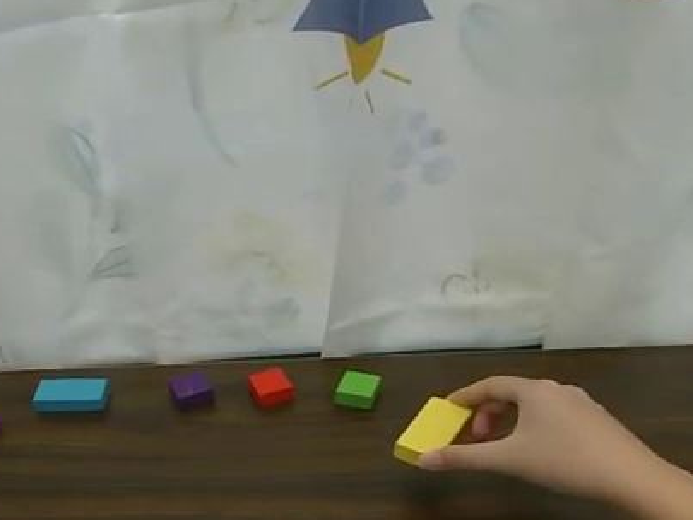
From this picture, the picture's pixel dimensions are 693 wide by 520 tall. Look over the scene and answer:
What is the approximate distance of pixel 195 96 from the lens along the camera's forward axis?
0.587 metres

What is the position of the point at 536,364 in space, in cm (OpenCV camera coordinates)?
(16.1, 10.2, 71.6)

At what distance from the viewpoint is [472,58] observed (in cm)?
60.0

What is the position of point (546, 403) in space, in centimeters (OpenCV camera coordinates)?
(11.9, 9.7, 49.7)

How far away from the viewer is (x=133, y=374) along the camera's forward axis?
0.682 metres

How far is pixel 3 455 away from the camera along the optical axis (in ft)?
1.905

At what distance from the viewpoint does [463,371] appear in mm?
699

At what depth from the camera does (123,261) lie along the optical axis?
2.106 feet

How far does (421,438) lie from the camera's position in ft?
1.722

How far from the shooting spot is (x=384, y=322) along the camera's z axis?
28.05 inches

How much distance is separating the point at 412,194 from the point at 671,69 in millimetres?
186

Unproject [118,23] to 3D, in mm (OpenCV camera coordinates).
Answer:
(-152, -173, 543)

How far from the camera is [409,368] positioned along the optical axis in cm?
70.8
